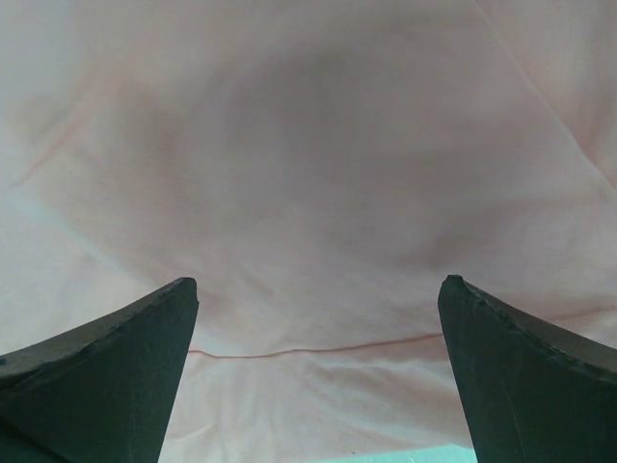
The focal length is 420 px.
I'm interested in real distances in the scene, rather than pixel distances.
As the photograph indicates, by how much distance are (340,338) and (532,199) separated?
0.10m

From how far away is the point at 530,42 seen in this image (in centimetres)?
13.0

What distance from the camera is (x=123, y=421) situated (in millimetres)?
95

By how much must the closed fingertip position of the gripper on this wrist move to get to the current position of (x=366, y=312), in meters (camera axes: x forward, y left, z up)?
(0.034, -0.024, -0.018)

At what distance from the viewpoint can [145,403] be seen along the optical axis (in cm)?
10.6

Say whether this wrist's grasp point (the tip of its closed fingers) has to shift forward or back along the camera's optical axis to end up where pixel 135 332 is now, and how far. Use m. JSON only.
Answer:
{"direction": "back", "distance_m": 0.049}

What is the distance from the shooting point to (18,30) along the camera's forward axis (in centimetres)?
16.9

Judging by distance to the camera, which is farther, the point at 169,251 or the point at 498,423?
the point at 169,251

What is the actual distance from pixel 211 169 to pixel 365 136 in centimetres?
6.5

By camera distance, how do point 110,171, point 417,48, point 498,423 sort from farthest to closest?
1. point 110,171
2. point 417,48
3. point 498,423

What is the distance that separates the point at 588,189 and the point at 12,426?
0.554 ft

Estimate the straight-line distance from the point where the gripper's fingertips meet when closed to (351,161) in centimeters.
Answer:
4.7

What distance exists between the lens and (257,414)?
225mm

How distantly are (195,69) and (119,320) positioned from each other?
0.10 meters

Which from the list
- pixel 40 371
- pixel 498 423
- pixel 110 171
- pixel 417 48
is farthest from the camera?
pixel 110 171

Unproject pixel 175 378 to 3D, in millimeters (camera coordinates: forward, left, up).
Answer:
(129, 41, -45)

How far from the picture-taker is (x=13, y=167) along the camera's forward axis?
196 mm

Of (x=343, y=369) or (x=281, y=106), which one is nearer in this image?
(x=281, y=106)

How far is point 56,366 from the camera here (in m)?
0.07

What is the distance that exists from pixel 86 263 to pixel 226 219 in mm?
84

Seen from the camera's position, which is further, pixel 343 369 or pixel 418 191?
pixel 343 369

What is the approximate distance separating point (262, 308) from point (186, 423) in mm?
102

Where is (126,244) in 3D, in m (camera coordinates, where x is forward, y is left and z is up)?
(0.199, 0.087, -0.006)

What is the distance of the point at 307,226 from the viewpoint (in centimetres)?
17.4

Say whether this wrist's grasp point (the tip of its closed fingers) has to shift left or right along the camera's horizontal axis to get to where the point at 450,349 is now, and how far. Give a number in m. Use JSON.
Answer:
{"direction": "right", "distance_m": 0.045}

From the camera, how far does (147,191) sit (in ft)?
0.61

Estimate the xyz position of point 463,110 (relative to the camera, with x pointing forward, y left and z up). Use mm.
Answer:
(142, -53, 42)
